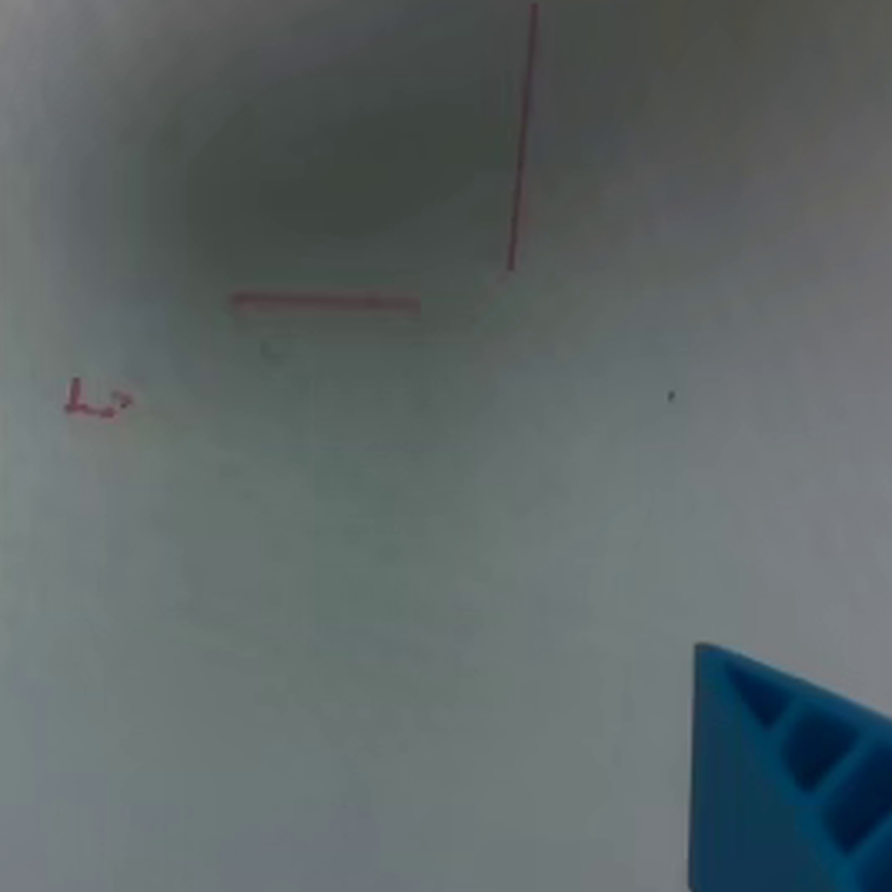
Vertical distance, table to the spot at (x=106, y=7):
0 inches
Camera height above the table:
14 inches
